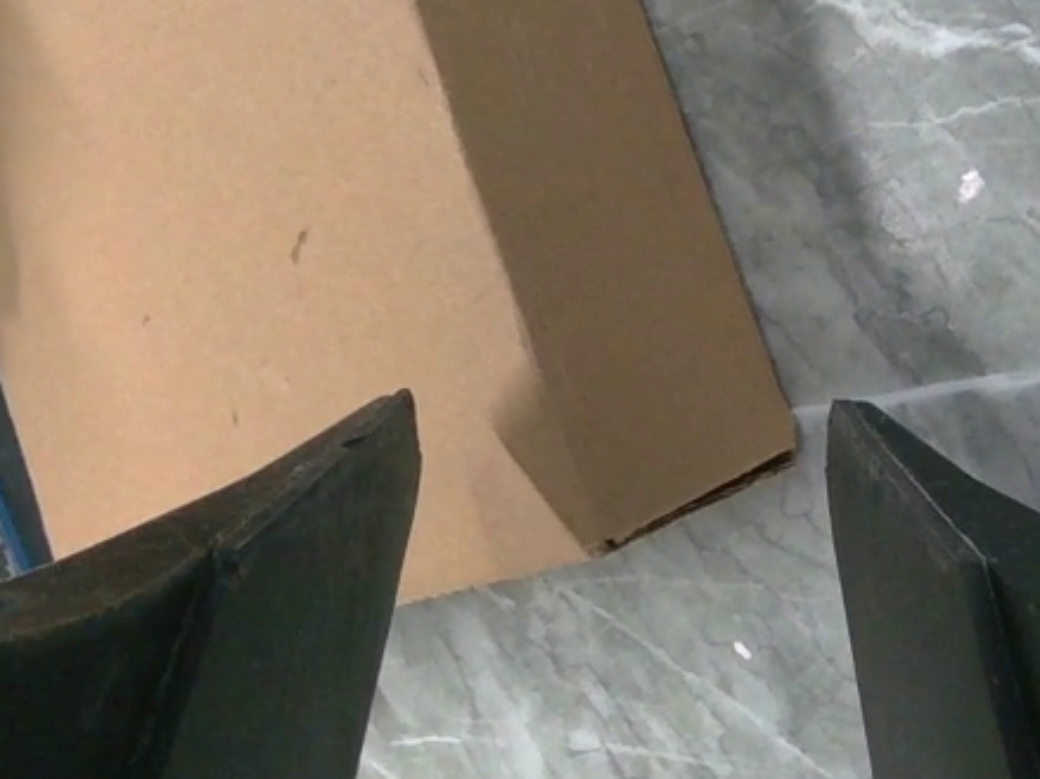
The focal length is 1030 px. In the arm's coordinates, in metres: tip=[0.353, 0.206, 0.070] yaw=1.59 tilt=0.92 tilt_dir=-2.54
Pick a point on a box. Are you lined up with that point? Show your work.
Box: at (306, 131)
Where the gripper would land if it went straight down: (814, 357)
Offset right in the image ≈ -0.063 m
Offset up in the image ≈ 0.043 m
Image right, in the arm's axes = (cos(yaw), sin(yaw)) = (cos(1.59), sin(1.59)) = (-0.019, 1.000)
Image up, in the arm's axes = (-sin(yaw), cos(yaw)) = (-1.000, -0.019)
Move = offset right * image right + offset up * image up = -0.063 * (-0.019, 1.000) + 0.043 * (-1.000, -0.019) = (-0.042, -0.064) m
New position = tip + move = (0.353, 0.206) + (-0.042, -0.064) = (0.311, 0.142) m
Distance to move = sqrt((-0.042)^2 + (-0.064)^2) = 0.077 m
Lined up (within 0.02 m)? 0.077 >= 0.02, so no
